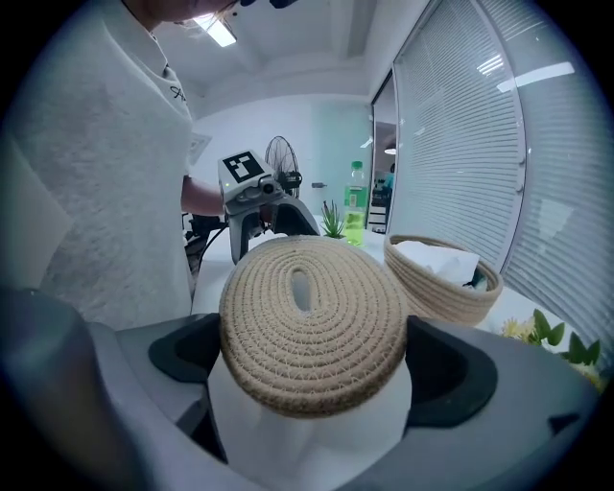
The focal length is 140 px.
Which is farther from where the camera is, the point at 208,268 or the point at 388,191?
the point at 388,191

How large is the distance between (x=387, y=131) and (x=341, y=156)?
0.792 meters

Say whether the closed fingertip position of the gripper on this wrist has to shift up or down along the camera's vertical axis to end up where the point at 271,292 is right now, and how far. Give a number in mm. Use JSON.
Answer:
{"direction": "up", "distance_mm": 20}

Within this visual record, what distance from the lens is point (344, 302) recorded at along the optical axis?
0.098m

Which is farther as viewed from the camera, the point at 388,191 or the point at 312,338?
the point at 388,191

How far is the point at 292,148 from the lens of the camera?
183.0 centimetres

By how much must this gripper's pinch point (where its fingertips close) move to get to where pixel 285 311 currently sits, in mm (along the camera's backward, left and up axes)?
(12, 9, 9)

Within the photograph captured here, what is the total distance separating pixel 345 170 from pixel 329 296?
2.191 meters

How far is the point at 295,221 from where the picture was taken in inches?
10.65

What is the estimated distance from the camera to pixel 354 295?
0.328ft

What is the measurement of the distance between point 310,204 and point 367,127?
142.3 centimetres

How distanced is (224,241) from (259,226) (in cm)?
28.1

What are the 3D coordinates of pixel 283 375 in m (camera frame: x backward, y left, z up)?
(-0.066, 0.014, -0.073)

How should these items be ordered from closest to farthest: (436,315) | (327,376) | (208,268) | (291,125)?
(327,376)
(436,315)
(208,268)
(291,125)

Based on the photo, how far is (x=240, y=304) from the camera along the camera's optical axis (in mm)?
97

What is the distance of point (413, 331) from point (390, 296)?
1.22 inches

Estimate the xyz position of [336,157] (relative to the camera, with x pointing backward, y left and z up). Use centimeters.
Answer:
(-184.0, -39.5, 126.9)

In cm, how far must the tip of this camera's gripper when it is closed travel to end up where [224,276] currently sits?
24.1

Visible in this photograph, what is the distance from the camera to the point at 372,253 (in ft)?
1.246

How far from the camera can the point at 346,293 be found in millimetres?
101

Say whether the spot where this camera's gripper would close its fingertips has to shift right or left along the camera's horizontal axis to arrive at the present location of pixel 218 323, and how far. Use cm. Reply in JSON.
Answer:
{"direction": "left", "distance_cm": 5.5}

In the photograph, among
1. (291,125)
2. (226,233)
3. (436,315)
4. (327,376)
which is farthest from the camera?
(291,125)

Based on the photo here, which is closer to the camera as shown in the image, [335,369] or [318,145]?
[335,369]

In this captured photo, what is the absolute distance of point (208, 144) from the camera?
6.219ft

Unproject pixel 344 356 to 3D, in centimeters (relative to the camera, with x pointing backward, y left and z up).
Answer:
(-7.1, -2.1, -6.3)

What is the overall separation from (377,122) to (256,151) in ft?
5.984

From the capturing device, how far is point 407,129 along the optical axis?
84.4 centimetres
